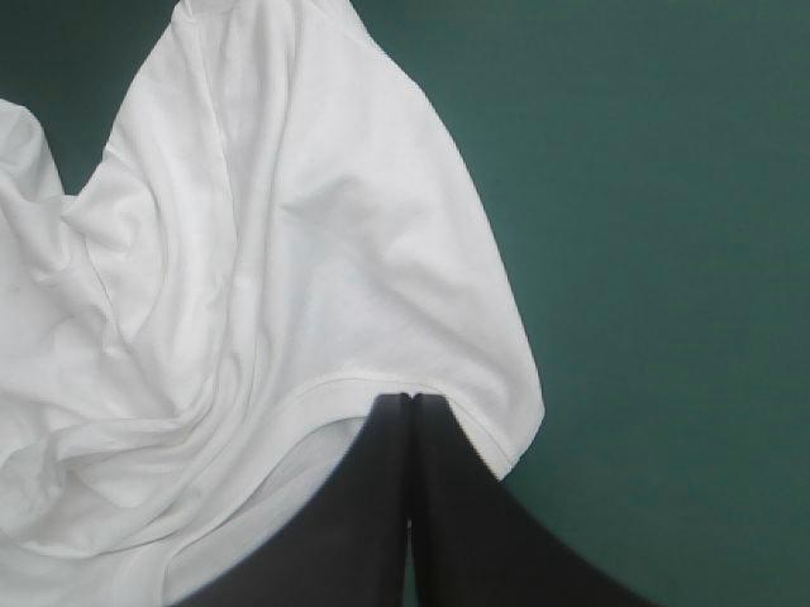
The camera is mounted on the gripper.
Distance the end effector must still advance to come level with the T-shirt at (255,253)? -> About 21.7 cm.
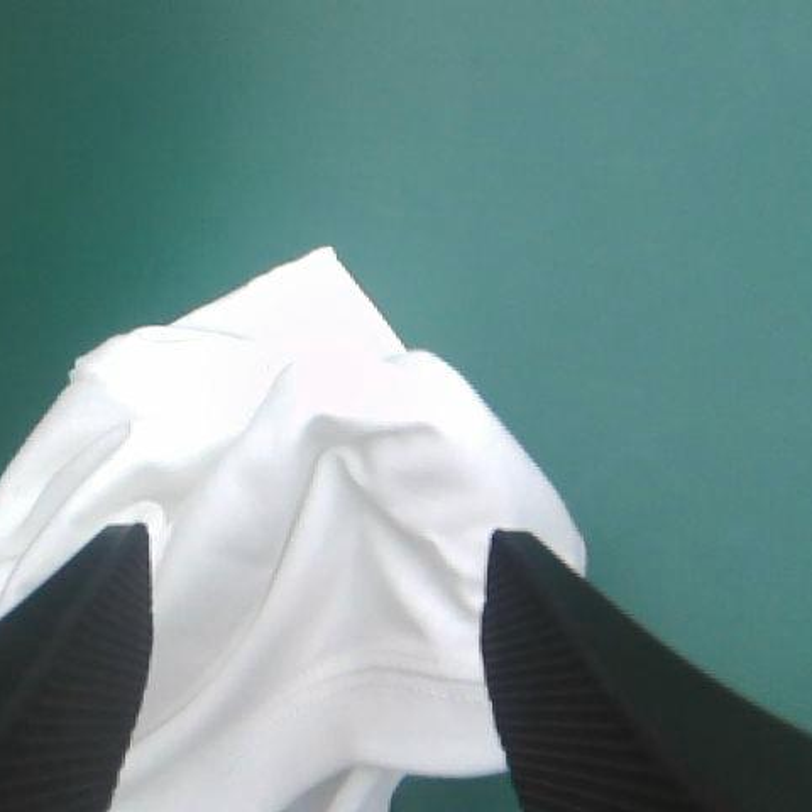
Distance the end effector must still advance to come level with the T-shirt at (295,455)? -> About 4.8 cm.
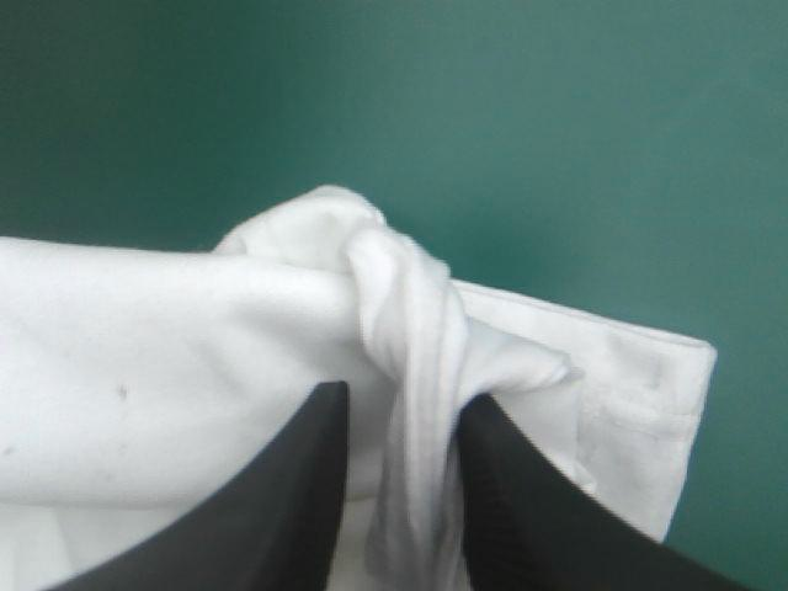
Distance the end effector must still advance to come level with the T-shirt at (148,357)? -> About 1.3 cm.
